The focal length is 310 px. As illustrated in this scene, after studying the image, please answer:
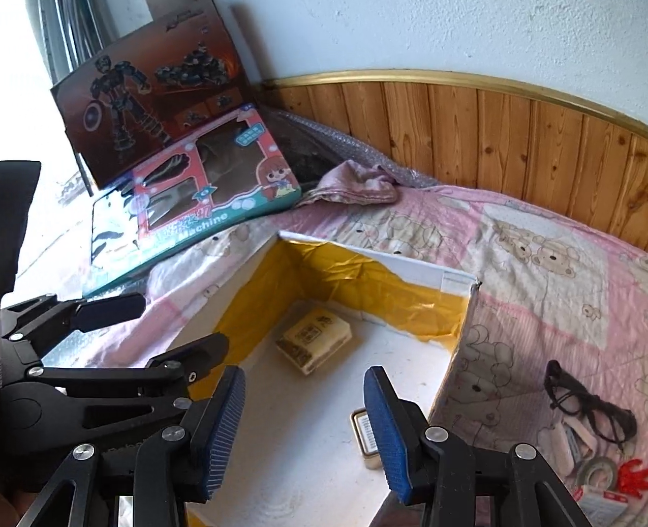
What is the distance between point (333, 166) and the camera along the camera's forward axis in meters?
0.686

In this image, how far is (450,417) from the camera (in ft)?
0.896

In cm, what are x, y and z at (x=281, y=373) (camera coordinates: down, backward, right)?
(12.8, -35.0, -4.9)

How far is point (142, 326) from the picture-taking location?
0.421 metres

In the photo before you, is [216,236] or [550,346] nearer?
[550,346]

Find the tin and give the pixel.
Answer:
[369,436]

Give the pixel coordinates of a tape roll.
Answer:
(597, 471)

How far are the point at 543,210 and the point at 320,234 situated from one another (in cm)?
40.7

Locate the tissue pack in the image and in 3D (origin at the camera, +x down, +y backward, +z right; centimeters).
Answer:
(315, 334), at (8.1, -35.4, -0.9)

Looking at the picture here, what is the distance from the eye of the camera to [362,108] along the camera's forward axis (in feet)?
1.909

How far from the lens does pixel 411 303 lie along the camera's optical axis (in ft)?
1.034

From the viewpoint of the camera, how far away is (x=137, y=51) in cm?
50.1

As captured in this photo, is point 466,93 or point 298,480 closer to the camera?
point 298,480

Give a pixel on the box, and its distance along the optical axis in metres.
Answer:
(407, 260), 0.282 metres

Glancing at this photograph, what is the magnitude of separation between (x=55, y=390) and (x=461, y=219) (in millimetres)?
554

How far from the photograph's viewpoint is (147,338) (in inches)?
16.58

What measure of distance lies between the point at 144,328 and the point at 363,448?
14.68 inches

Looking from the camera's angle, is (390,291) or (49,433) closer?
(49,433)

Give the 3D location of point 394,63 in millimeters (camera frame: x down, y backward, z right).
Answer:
(-366, -481, 134)

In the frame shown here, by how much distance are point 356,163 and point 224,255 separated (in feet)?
1.064

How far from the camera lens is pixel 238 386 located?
0.332 feet
